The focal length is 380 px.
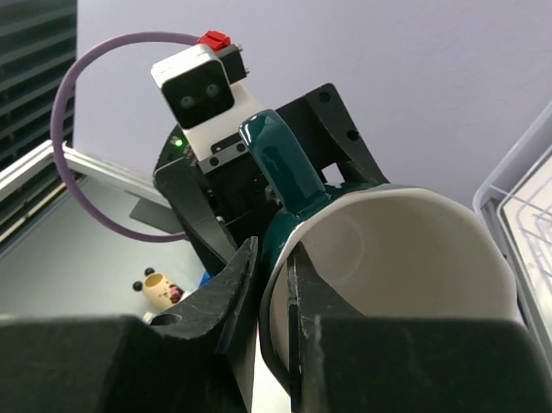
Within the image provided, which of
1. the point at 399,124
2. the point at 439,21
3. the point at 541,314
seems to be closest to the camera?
the point at 541,314

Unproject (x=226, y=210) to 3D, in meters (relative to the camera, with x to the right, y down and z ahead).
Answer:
(-0.034, 0.003, 0.263)

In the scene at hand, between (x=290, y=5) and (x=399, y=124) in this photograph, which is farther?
(x=399, y=124)

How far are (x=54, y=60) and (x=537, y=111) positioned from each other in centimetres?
328.3

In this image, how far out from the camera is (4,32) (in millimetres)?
2445

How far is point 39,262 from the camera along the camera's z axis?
10.477ft

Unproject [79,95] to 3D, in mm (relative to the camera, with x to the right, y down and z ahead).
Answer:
(-422, -239, 825)

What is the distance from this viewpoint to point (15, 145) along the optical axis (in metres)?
3.03

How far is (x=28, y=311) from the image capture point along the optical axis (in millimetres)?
2960

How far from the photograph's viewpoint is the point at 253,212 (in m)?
0.25

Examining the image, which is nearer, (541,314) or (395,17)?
(541,314)

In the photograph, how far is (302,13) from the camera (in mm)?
613

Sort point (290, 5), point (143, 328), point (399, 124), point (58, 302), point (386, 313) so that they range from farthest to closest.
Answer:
point (58, 302) > point (399, 124) > point (290, 5) > point (386, 313) > point (143, 328)

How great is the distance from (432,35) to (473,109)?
14.7 cm

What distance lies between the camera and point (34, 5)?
2.53 m

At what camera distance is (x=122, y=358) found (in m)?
0.04

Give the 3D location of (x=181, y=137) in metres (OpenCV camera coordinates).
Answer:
(-0.077, -0.056, 0.313)

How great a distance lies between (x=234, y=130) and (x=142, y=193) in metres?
0.72

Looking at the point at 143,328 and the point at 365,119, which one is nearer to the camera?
the point at 143,328

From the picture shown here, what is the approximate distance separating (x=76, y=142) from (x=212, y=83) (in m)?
0.79

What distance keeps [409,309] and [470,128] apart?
23.20 inches

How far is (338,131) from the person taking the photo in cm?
23.7

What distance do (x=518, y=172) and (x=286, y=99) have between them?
1.441 ft
